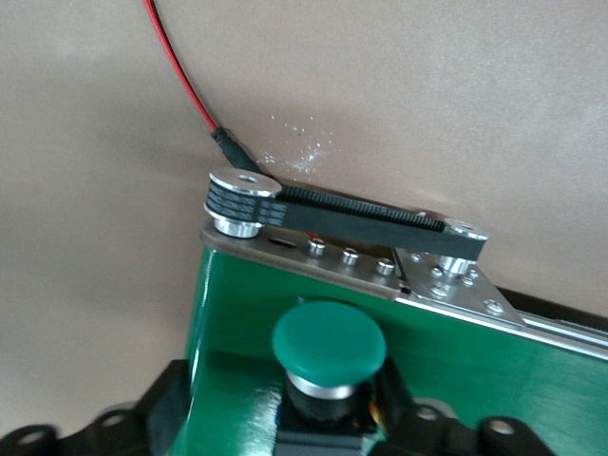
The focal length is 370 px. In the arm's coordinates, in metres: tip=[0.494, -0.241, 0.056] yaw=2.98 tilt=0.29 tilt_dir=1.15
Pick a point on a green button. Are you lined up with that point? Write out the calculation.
Green button: at (329, 344)
Spot straight below the gripper: (284, 371)
Offset right in the image ≈ 0.021 m
Offset up in the image ≈ 0.035 m
Image right, in the arm's axes = (cos(yaw), sin(yaw)) = (cos(2.98), sin(2.98)) = (-0.987, 0.161)
Image up, in the arm's axes = (-sin(yaw), cos(yaw)) = (-0.161, -0.987)
Move = offset right × image right + offset up × image up = 0.021 × (-0.987, 0.161) + 0.035 × (-0.161, -0.987) = (-0.026, -0.031) m
New position = tip + move = (0.494, -0.241) + (-0.026, -0.031) = (0.468, -0.272) m
Distance to move = √((-0.026)² + (-0.031)²) = 0.040 m
Lined up (within 0.02 m)? 0.040 ≥ 0.02, so no
